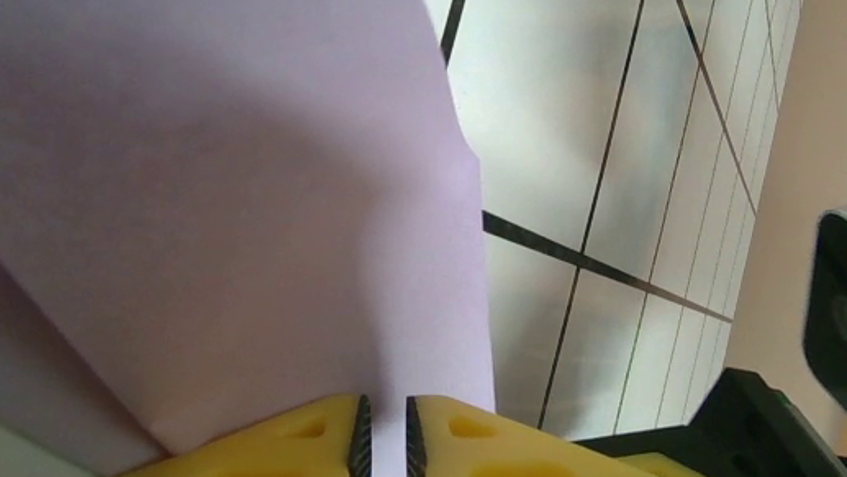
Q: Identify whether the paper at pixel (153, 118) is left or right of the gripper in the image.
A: left
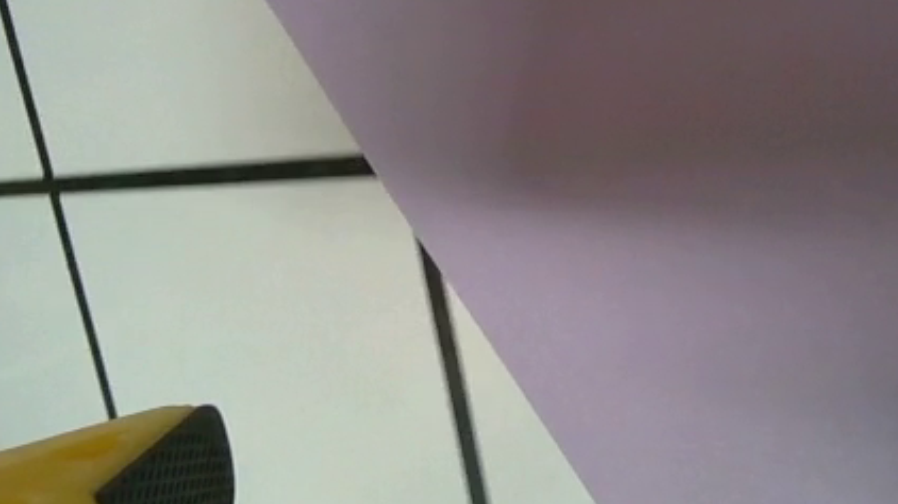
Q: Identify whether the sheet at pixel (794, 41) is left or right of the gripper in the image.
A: right
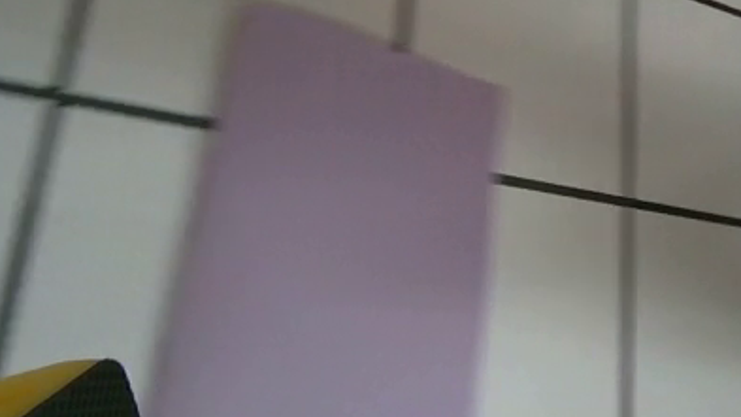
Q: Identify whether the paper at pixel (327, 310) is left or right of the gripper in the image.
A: left
